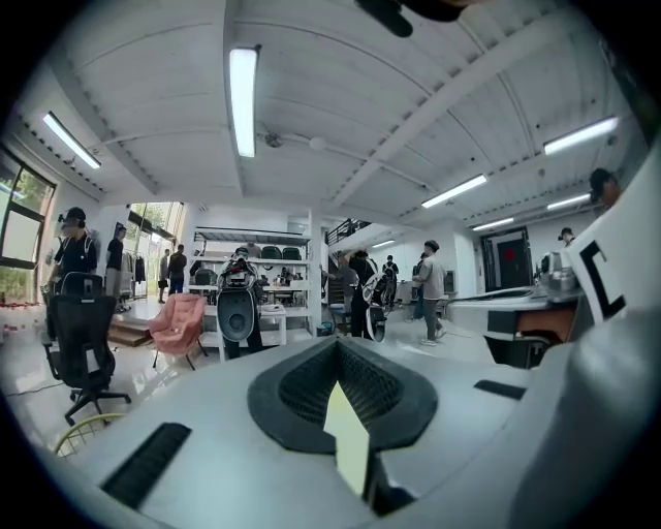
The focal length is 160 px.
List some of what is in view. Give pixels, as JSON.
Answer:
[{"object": "sheet", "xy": [348, 444]}]

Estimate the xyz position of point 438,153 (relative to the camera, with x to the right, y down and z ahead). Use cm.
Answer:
(145.9, -152.9, 166.7)

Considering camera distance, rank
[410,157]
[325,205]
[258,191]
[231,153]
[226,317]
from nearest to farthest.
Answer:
[226,317] → [231,153] → [410,157] → [258,191] → [325,205]

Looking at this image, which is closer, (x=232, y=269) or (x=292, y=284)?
(x=232, y=269)

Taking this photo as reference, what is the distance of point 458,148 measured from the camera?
1.48m

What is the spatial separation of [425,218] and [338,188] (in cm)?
271.3

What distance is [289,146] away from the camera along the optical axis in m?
1.71

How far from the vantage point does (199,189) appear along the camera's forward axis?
222.7 cm

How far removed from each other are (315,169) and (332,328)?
269.7cm

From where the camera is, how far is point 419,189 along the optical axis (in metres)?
2.62

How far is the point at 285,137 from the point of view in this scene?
4.987 feet

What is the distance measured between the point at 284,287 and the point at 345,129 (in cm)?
228.8

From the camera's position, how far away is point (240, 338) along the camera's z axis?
1.16 m

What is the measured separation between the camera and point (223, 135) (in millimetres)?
1195

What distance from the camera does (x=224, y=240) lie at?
240.5 centimetres

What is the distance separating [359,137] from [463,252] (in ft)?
13.79

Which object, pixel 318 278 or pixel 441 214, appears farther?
pixel 441 214

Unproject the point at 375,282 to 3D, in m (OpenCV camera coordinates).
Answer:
(0.503, 0.245, 1.845)
